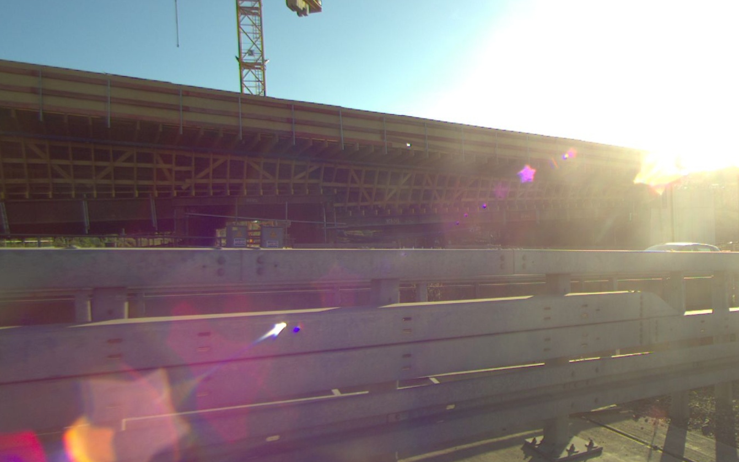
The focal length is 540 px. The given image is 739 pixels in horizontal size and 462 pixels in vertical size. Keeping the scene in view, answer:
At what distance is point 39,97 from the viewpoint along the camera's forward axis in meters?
16.3

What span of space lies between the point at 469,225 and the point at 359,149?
6706mm

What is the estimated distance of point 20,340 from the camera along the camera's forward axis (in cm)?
658

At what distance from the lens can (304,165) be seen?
2322 cm

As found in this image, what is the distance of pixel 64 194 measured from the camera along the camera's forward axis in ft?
70.8

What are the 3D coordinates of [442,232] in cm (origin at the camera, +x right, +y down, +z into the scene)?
(389, 8, 2814)

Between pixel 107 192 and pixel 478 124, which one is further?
pixel 478 124

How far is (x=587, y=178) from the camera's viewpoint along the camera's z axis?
27.9 m

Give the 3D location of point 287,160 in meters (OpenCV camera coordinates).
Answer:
(-3.10, -2.64, 21.46)

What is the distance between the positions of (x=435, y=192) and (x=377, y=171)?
2901mm

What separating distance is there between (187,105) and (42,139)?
14.5 ft

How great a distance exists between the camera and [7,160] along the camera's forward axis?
65.1 feet

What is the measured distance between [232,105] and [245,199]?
3807 mm

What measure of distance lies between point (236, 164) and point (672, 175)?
75.2ft

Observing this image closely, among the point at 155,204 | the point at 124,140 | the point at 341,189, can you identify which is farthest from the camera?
the point at 341,189

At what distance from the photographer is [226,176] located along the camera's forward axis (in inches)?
817

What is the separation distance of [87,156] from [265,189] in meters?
6.22

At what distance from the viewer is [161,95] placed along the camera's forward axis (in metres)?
17.7

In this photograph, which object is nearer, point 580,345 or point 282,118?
point 580,345

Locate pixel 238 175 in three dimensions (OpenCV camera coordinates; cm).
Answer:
(-482, -200, 2089)

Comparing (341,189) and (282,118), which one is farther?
(341,189)

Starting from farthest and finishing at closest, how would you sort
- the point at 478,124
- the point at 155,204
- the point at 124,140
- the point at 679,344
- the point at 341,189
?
1. the point at 341,189
2. the point at 478,124
3. the point at 155,204
4. the point at 124,140
5. the point at 679,344

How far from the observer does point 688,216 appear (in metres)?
31.0
